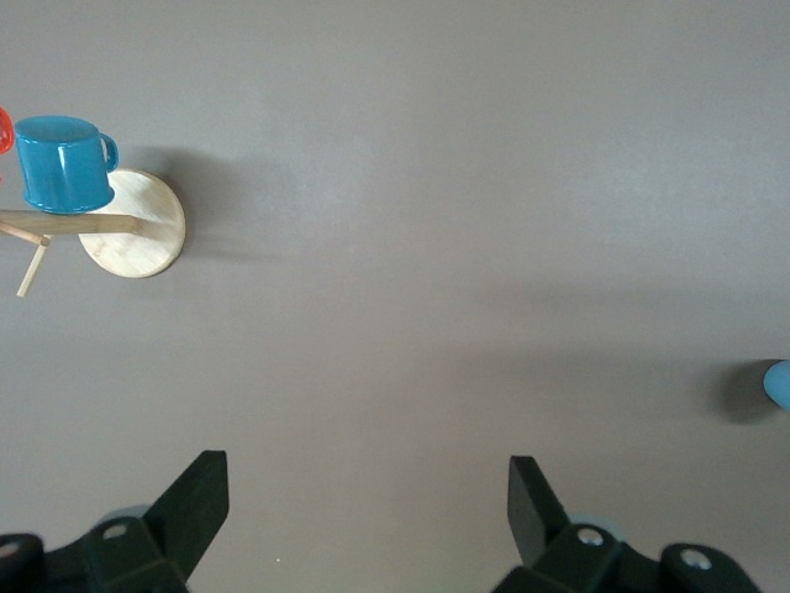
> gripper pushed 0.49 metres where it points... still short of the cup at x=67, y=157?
No.
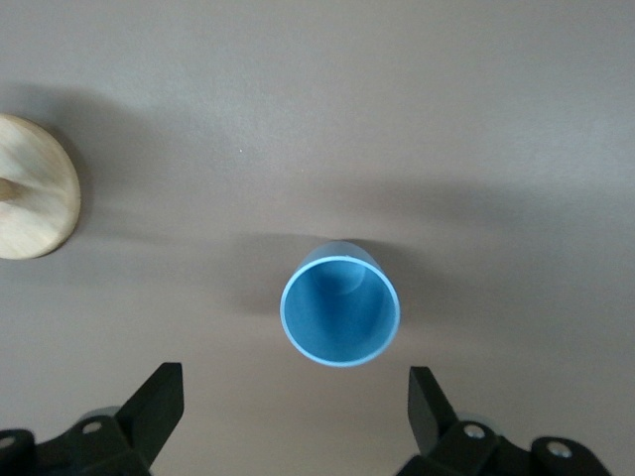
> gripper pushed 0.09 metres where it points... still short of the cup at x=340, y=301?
Yes.
